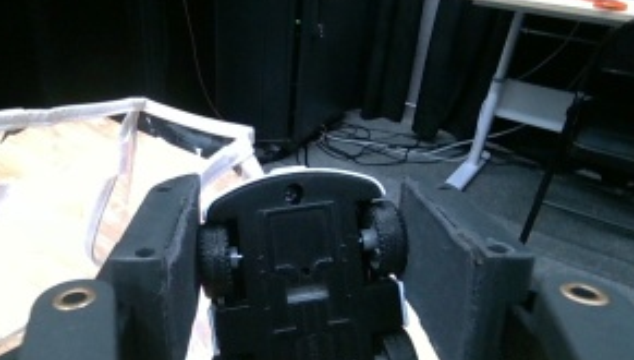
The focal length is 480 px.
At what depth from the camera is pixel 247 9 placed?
155.2 cm

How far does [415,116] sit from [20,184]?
1965mm

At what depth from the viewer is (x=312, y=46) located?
1.668 meters

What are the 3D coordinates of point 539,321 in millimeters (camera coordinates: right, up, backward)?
(31, -20, -70)

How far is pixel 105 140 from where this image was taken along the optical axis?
0.360 m

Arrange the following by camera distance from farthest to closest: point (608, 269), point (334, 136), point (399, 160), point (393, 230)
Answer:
point (334, 136), point (399, 160), point (608, 269), point (393, 230)

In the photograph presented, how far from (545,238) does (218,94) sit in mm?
1213

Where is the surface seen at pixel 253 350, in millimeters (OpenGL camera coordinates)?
(-13, -34, -93)

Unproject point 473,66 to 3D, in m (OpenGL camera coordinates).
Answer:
(0.630, 0.464, -2.015)

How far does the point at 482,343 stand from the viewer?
7.8cm

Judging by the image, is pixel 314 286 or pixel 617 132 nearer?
pixel 314 286

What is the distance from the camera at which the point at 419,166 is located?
193.2 centimetres

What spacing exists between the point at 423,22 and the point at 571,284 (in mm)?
2176

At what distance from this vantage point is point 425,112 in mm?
2104

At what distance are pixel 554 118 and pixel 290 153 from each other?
3.125 feet

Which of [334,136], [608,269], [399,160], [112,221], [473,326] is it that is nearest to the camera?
[473,326]

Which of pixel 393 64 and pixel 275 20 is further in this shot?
pixel 393 64

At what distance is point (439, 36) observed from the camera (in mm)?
1953

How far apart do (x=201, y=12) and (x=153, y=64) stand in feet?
0.794

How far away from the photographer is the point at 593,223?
1.730 meters

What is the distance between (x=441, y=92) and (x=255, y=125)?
0.811 metres

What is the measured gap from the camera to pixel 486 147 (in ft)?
6.762

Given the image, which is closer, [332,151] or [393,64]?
[332,151]
